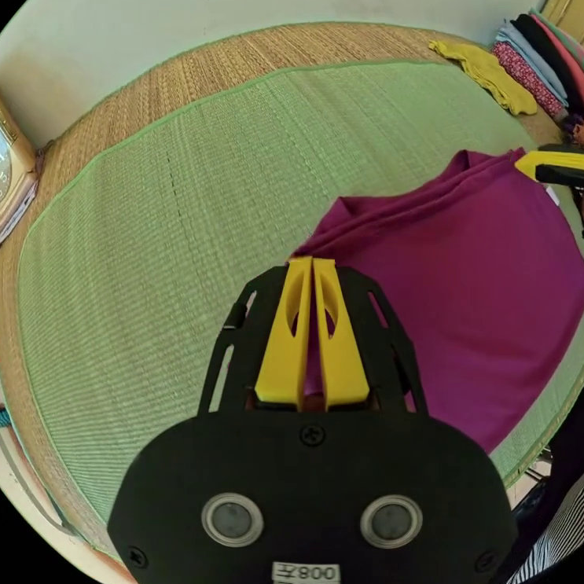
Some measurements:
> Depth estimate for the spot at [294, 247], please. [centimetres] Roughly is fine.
Roughly 23 cm from the viewpoint.
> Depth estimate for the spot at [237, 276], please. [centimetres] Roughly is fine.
Roughly 24 cm from the viewpoint.
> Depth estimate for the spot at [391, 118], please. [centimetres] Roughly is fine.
Roughly 26 cm from the viewpoint.
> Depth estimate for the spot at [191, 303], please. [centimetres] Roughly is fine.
Roughly 24 cm from the viewpoint.
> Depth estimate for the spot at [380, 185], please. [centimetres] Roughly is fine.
Roughly 24 cm from the viewpoint.
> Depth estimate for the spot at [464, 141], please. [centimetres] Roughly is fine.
Roughly 25 cm from the viewpoint.
